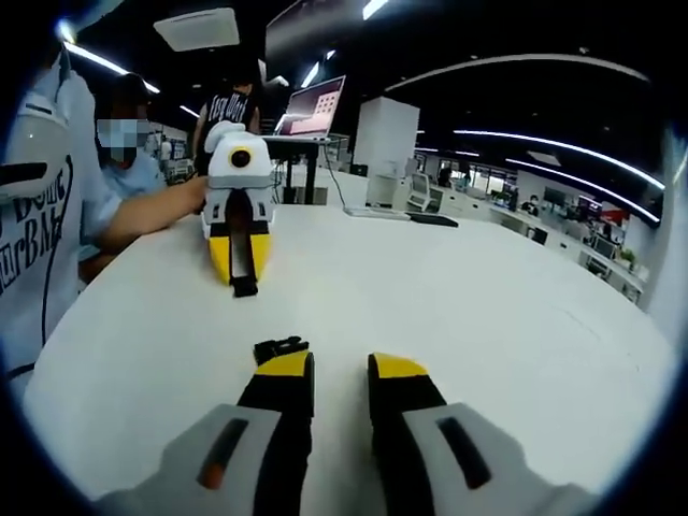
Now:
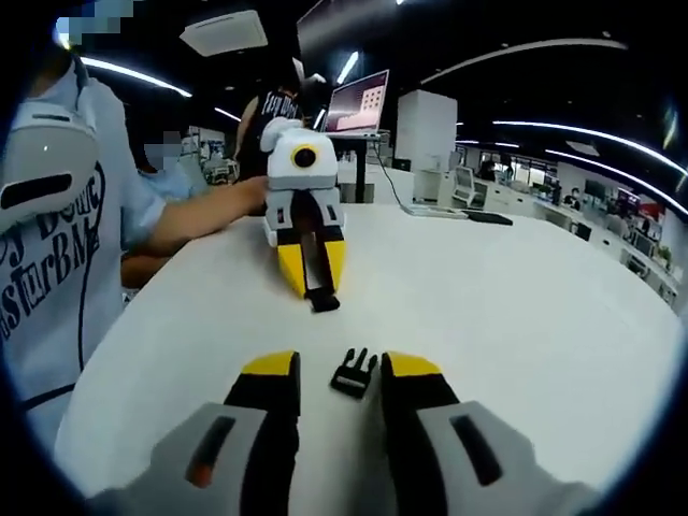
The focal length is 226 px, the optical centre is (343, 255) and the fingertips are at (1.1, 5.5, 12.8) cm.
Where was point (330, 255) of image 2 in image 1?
[254, 247]
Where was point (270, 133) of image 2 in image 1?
[214, 135]
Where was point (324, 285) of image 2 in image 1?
[248, 274]
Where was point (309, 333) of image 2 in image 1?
[230, 317]
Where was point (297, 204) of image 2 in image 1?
[232, 201]
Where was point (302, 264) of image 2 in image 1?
[229, 255]
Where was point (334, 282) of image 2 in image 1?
[257, 271]
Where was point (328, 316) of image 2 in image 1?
[247, 301]
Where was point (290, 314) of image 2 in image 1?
[216, 299]
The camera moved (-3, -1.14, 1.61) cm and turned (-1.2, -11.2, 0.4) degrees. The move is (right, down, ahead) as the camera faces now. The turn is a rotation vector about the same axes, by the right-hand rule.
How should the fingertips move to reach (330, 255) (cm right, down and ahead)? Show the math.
Same point in image 1: (254, 247)
Lens distortion: too large to triangulate
Depth by eye ~ 20.3 cm
Right of the camera = (x - centre x) * depth / focal length = (330 - 343) * 20.3 / 226 = -1.2 cm
Down from the camera = (y - centre y) * depth / focal length = (255 - 255) * 20.3 / 226 = 0.0 cm
Offset = (right, down, depth) - fingertips = (-1.2, 0.0, 20.3) - (1.1, 5.5, 12.8) = (-2.3, -5.5, 7.5) cm
Between the fingers? no
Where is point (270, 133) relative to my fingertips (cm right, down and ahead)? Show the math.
Same point in image 1: (214, 135)
Lens distortion: too large to triangulate
Depth by eye ~ 21.7 cm
Right of the camera ~ -8.1 cm
Down from the camera ~ -13.6 cm
Offset = (right, down, depth) - fingertips = (-8.1, -13.6, 21.7) - (1.1, 5.5, 12.8) = (-9.2, -19.1, 8.9) cm
Between the fingers? no
